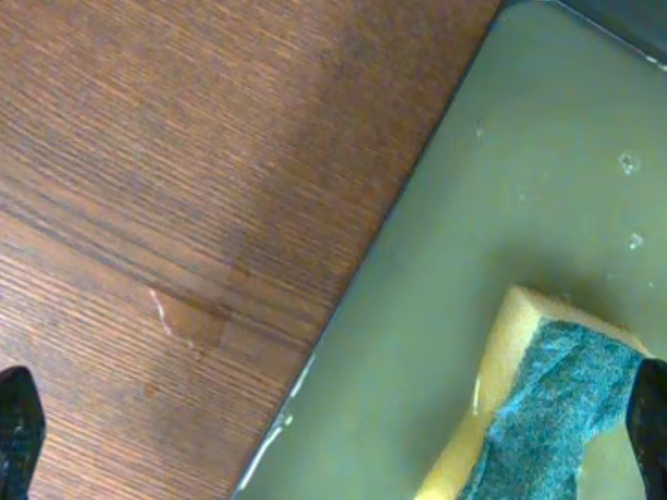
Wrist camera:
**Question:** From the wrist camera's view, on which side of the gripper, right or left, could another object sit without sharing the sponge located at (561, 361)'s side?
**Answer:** Left.

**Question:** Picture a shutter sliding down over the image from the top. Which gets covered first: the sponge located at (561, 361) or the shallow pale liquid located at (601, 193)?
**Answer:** The shallow pale liquid.

